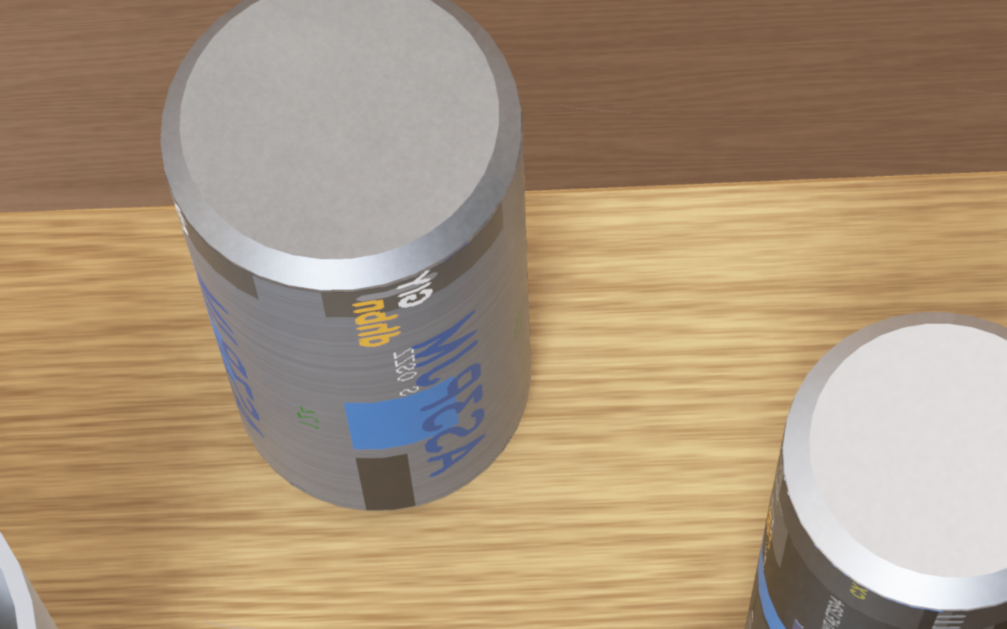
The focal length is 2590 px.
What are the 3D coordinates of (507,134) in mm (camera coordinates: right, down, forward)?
(1, -32, 468)

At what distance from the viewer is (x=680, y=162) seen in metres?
1.327

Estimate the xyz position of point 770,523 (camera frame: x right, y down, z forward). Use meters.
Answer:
(0.047, 0.037, 0.458)

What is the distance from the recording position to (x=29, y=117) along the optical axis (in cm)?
134.7

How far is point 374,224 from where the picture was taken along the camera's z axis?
1.508 ft

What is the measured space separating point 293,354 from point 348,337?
0.016 metres

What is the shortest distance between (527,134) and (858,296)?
2.490 feet

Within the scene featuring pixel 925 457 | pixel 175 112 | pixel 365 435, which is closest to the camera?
pixel 925 457

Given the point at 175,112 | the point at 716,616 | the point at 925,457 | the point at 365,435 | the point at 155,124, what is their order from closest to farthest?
the point at 925,457, the point at 175,112, the point at 365,435, the point at 716,616, the point at 155,124

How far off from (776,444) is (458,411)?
83 mm

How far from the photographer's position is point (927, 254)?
1.934 ft

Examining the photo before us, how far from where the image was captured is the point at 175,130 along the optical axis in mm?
469

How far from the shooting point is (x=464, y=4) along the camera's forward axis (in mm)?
1369

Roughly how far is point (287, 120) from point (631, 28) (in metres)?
0.906

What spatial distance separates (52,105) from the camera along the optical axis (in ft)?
4.429

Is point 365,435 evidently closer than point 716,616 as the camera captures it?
Yes

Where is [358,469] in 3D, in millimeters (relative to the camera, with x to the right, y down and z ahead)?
(-30, 32, 539)

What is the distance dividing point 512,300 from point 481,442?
50mm

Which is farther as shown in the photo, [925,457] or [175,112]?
[175,112]

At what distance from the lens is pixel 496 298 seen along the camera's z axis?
0.496 meters

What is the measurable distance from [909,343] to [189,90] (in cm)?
13.8

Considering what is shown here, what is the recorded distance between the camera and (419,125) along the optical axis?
0.468 metres

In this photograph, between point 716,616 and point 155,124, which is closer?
point 716,616
